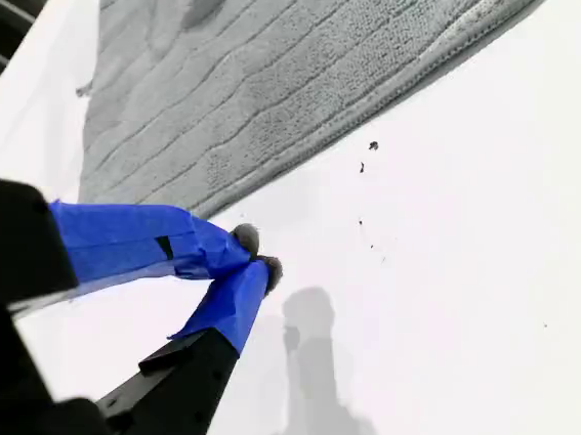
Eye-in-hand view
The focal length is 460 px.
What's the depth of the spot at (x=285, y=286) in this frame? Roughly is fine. 7 in.
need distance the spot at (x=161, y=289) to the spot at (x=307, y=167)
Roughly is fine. 4 in.
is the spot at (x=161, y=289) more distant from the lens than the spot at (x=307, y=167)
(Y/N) Y.
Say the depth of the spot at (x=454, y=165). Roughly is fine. 5 in.
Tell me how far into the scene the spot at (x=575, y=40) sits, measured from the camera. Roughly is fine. 5 in.
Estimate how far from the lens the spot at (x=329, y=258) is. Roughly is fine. 6 in.
